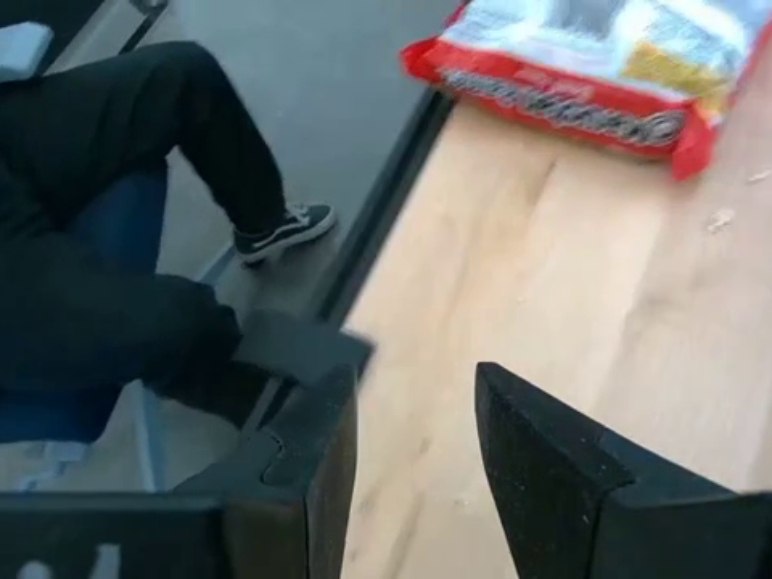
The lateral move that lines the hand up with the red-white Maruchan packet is 8.2 centimetres to the right.
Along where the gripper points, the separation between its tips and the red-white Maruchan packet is 11.5 centimetres.
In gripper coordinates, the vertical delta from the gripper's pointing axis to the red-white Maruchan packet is 6.5 centimetres up.
